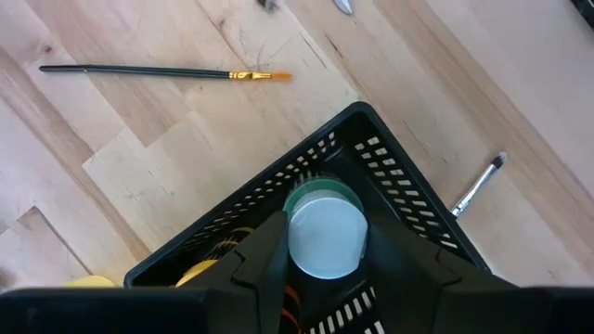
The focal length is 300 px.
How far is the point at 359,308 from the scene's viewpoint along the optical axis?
0.188 metres

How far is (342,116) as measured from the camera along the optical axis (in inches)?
5.67

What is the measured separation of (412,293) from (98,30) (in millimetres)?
242

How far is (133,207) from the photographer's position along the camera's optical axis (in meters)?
0.206

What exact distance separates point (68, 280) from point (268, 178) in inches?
6.92

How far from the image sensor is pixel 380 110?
0.197m

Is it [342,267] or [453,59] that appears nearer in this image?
[342,267]

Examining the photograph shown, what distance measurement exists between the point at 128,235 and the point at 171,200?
39 mm

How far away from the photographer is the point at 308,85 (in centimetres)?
19.8

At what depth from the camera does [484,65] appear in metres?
0.193

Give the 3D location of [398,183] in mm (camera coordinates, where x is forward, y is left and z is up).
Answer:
(165, -54, -7)

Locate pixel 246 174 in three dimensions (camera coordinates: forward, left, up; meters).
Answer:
(0.202, 0.036, -0.003)

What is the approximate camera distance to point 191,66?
0.655 feet

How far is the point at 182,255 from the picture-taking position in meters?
0.178

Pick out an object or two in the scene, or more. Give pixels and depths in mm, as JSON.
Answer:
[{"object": "short brush", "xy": [477, 186], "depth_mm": 196}, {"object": "thin dark-handled paintbrush", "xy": [159, 70], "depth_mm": 199}]

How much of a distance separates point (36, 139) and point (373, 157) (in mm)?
228

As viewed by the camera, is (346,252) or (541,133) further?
(541,133)
